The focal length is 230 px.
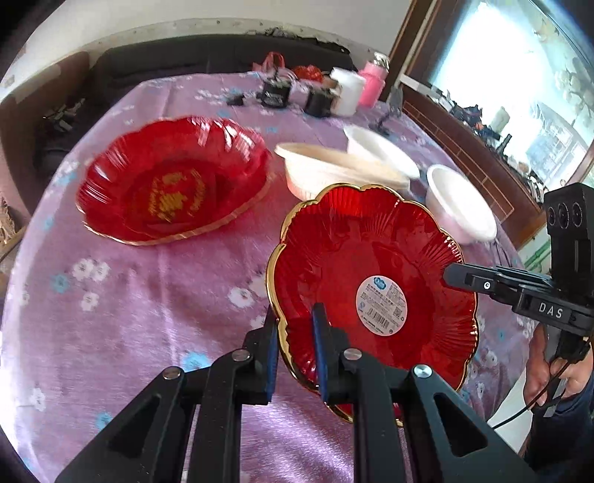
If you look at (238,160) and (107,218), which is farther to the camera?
(238,160)

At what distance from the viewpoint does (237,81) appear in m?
0.48

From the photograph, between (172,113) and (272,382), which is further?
(172,113)

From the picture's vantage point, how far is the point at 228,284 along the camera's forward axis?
0.18 metres

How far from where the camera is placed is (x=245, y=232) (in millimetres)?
213

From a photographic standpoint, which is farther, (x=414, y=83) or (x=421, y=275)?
(x=414, y=83)

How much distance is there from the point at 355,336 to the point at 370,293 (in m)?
0.03

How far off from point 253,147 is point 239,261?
0.423ft

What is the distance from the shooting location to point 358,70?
139.4 cm

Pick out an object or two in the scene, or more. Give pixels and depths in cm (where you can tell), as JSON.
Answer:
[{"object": "small red plate", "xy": [371, 267], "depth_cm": 16.4}, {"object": "purple flowered tablecloth", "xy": [149, 297], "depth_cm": 15.3}, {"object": "cream bowl", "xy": [333, 171]}, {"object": "pink bottle", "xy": [372, 83], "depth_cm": 50.3}, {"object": "large red plate", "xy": [175, 178], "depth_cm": 22.7}]

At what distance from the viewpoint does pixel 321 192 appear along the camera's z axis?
14.6 centimetres

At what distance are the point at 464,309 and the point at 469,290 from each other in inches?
0.65

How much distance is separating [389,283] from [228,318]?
0.409 ft

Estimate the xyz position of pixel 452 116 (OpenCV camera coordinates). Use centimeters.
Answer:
(85.0, -73.0, 86.0)

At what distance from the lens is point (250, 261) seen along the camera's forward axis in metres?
0.20

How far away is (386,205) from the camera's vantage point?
16.7cm

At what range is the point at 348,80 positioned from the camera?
1.297 feet

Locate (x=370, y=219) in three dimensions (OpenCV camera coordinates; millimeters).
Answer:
(57, -24, 168)
